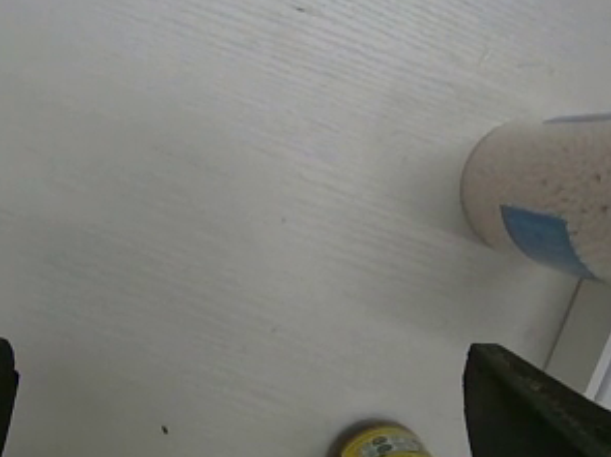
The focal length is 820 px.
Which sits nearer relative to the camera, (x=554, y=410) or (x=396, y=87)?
(x=554, y=410)

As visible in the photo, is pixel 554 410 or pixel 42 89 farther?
pixel 42 89

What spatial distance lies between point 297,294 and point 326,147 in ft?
0.206

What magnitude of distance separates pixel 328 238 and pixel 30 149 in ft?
0.415

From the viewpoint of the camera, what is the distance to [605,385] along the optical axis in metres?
0.348

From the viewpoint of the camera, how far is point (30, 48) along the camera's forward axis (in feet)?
1.037

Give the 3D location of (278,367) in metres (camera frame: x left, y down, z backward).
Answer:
(0.012, 0.060, -0.346)

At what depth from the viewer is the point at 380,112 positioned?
34.3 cm

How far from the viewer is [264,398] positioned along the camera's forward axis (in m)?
0.347

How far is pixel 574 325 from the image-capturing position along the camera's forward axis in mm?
353

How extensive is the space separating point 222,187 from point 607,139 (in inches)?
5.95

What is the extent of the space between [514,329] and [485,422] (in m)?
0.235

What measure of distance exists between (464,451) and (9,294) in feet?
0.689

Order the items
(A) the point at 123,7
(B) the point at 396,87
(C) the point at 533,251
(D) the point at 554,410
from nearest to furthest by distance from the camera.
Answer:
(D) the point at 554,410, (C) the point at 533,251, (A) the point at 123,7, (B) the point at 396,87

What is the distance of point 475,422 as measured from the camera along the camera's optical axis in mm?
144

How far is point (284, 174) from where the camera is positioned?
33.9cm

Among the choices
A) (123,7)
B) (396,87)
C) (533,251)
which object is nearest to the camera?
(533,251)

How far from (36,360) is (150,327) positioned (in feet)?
0.160

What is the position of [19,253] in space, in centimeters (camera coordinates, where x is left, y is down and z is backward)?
(11.6, 1.0, -32.3)

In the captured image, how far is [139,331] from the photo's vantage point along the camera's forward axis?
0.335 metres

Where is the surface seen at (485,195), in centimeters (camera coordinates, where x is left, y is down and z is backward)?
(-7.1, -1.3, -32.9)

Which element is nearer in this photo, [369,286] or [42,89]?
[42,89]

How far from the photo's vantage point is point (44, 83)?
31.8 centimetres
